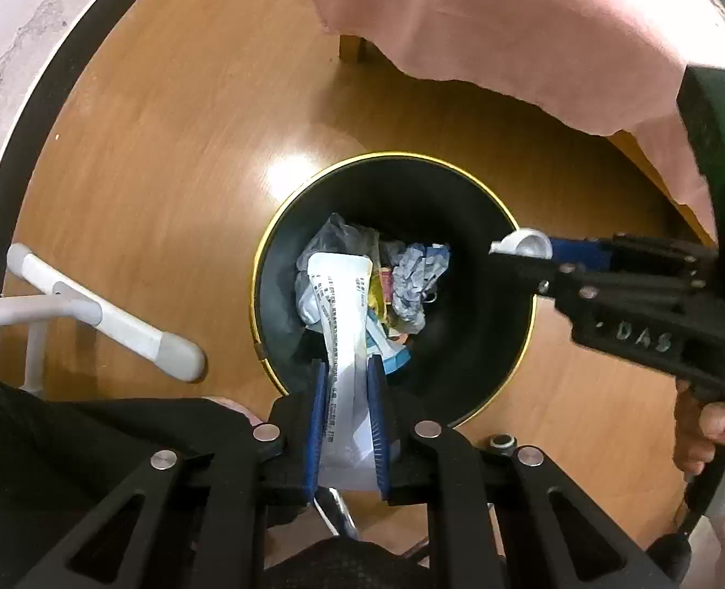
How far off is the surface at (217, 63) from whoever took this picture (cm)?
30.6
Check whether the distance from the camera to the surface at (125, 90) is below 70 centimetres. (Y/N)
Y
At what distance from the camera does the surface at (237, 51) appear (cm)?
30.8
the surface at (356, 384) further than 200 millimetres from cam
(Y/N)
N
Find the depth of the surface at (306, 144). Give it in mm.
325
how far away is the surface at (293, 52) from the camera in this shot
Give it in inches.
12.4
